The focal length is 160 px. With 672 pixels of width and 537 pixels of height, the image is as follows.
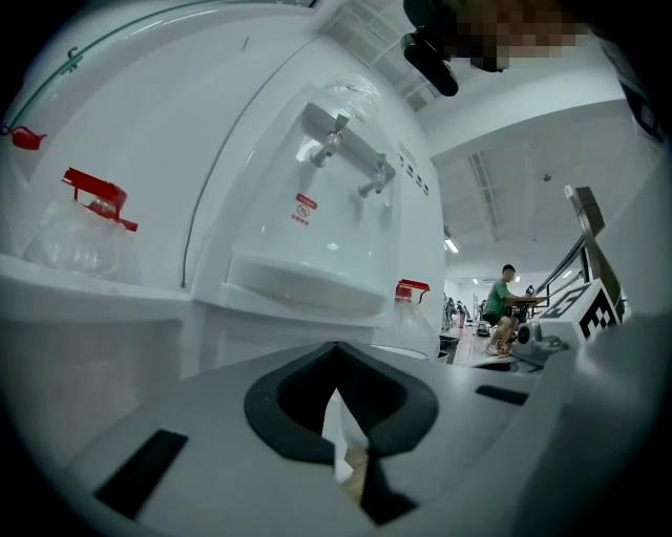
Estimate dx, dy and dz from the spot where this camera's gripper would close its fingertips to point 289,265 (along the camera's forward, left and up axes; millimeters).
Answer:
(33, 50, 53)

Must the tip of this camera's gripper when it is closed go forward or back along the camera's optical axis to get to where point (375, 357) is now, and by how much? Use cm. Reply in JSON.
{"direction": "back", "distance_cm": 2.8}

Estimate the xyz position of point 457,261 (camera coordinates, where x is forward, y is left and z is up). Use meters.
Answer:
(5.324, -4.796, 0.160)

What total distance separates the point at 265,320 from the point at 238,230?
0.381 feet

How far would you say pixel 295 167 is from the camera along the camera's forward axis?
21.6 centimetres

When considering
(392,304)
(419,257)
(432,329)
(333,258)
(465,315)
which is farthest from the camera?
(465,315)

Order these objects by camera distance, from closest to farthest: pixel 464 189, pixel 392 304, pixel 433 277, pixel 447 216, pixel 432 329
pixel 392 304 → pixel 432 329 → pixel 433 277 → pixel 464 189 → pixel 447 216

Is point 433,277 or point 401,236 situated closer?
point 401,236

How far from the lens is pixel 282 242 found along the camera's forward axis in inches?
7.81

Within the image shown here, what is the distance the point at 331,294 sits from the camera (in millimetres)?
171

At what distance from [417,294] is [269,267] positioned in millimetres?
484

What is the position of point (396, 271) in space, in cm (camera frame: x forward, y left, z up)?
(29.3, -11.8, -1.0)

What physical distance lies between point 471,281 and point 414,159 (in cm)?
656.4

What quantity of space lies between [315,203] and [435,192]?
1.591 metres

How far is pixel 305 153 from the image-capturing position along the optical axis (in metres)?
0.228

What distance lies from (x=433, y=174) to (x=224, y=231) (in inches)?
76.19

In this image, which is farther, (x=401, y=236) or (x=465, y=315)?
(x=465, y=315)

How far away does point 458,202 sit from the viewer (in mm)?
3172

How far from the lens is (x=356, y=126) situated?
26.2 centimetres

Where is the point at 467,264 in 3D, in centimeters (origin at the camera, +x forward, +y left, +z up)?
(507.9, -512.6, 3.5)

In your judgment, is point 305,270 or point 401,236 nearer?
point 305,270

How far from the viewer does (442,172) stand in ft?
8.121

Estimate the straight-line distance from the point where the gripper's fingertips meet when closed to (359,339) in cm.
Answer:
19.1

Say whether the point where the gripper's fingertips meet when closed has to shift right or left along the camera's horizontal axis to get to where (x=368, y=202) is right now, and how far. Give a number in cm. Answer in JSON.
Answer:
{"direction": "right", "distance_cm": 5.9}

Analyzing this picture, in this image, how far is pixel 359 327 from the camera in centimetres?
27.8

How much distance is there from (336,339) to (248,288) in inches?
6.75

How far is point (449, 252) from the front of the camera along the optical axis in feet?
16.945
